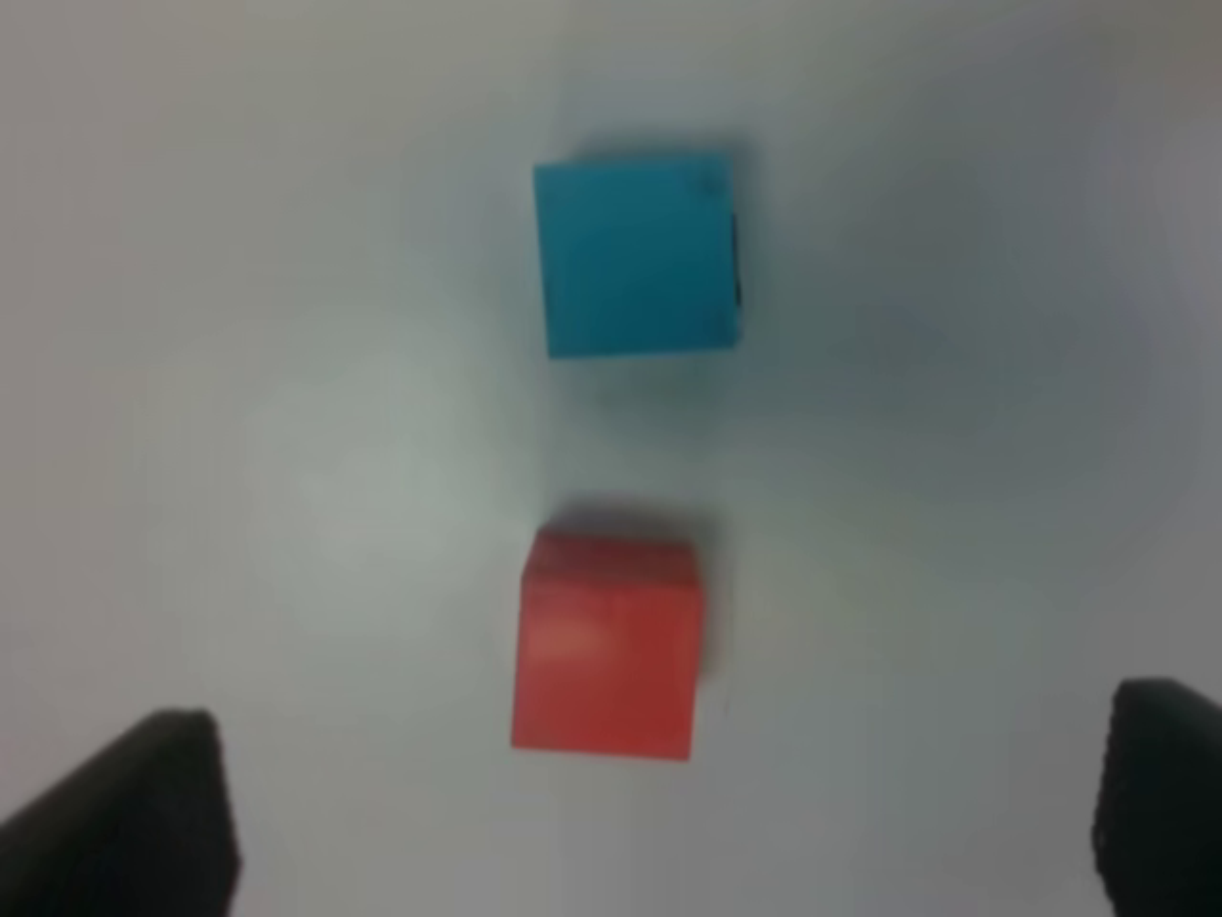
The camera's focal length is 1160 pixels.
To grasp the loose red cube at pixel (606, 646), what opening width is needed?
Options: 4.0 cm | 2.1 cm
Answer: 4.0 cm
